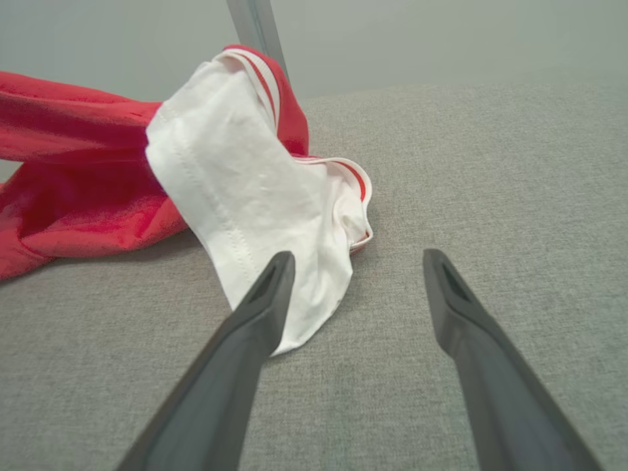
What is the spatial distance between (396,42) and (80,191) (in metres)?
0.536

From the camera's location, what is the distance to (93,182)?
229 millimetres

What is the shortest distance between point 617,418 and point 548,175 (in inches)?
5.80

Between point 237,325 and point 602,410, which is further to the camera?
point 602,410

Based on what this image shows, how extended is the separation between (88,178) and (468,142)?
0.893 ft

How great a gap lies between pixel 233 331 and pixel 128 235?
161 mm

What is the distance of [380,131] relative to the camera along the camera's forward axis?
0.888 feet

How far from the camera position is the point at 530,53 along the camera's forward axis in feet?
1.753

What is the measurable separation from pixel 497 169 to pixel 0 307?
1.103 ft

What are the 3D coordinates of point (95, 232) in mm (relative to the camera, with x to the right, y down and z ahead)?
(-137, -2, 214)

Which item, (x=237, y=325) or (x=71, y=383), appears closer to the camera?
(x=237, y=325)

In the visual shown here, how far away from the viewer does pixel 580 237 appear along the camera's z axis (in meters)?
0.163

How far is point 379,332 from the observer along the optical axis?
0.152m

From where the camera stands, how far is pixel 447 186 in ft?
0.679

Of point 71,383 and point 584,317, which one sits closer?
point 584,317

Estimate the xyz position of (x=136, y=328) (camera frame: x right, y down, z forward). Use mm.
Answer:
(-95, 50, 182)

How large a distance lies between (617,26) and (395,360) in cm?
72.9

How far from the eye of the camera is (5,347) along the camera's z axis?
191 millimetres

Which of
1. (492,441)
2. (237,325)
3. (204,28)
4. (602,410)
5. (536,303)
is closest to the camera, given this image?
(492,441)

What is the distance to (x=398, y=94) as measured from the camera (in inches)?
12.49

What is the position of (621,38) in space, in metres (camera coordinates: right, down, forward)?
(0.543, -0.352, 0.496)

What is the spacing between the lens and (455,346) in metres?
0.079

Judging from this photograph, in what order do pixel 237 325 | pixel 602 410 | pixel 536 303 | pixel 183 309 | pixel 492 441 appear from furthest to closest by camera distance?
pixel 183 309, pixel 536 303, pixel 602 410, pixel 237 325, pixel 492 441
